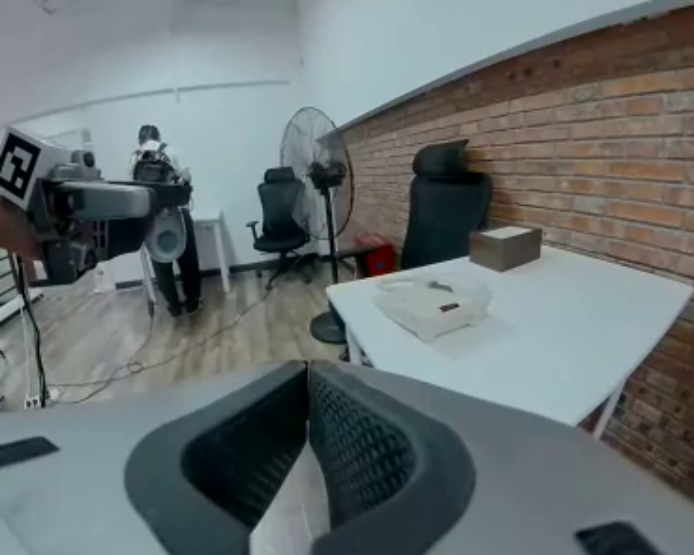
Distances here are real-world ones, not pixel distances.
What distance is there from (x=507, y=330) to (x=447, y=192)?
2.932ft

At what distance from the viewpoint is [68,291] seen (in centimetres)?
266.1

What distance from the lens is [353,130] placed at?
2.310 metres

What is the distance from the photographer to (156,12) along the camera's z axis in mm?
1893

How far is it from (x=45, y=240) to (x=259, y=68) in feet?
11.160

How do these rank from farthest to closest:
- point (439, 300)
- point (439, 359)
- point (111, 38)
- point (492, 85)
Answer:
1. point (111, 38)
2. point (492, 85)
3. point (439, 300)
4. point (439, 359)

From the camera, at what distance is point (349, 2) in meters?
1.468

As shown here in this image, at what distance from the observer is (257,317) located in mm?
2265

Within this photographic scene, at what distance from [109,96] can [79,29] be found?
41.85 inches

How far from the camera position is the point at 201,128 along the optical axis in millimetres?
2575

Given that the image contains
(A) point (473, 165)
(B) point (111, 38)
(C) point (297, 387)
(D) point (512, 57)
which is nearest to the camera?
(C) point (297, 387)

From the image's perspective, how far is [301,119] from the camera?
1.473 meters

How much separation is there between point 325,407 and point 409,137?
5.924 ft

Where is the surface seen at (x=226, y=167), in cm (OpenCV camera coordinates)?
(-134.6, -120.7, 281.0)

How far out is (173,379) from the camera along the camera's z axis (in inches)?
59.80

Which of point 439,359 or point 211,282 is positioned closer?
point 439,359

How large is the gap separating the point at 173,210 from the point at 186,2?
149.75 inches

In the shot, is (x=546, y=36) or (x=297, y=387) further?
(x=546, y=36)

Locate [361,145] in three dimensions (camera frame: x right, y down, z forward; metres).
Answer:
(0.142, -1.122, 2.259)

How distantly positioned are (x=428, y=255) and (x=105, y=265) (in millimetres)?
3568

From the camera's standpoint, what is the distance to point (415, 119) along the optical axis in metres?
1.509

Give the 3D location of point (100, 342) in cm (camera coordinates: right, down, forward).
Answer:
(-196.2, 61.9, 182.5)
